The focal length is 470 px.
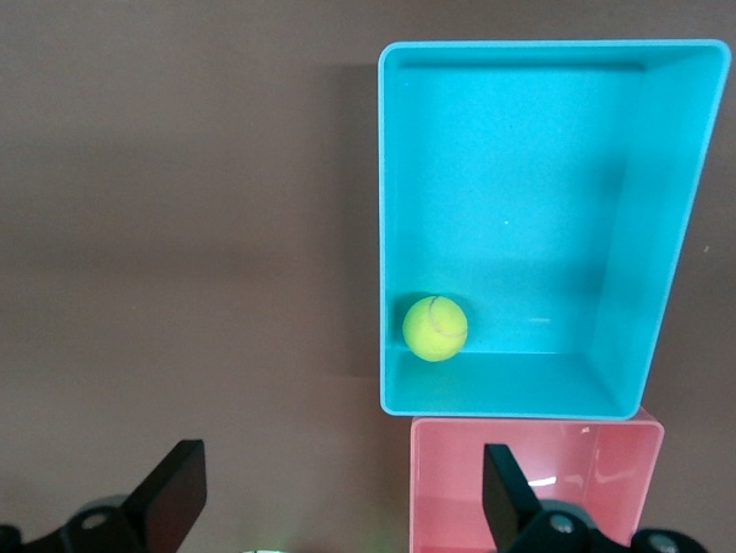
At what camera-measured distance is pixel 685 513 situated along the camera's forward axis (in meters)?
0.602

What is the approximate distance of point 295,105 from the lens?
441mm

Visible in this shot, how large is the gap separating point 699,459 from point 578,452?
151mm

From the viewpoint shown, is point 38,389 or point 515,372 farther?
point 38,389

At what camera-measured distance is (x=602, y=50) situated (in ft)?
1.088

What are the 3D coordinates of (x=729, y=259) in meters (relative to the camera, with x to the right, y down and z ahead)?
(0.368, -0.017, 0.468)

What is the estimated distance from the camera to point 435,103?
0.430m

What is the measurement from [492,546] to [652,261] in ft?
1.535

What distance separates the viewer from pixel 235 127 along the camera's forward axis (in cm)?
45.3

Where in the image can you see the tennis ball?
[435,326]

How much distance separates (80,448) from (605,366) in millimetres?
657

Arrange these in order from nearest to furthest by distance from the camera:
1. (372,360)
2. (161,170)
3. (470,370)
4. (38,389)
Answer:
(161,170) < (470,370) < (372,360) < (38,389)

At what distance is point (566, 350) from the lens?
522mm

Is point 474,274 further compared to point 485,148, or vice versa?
point 474,274

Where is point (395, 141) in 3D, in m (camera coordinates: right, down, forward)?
(0.026, -0.126, 0.441)

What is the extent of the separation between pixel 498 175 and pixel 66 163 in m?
0.427

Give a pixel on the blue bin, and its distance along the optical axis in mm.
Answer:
[671, 231], 376 mm

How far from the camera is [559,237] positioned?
473 mm

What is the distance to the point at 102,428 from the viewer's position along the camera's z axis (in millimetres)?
610

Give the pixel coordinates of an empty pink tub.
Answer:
[450,501]
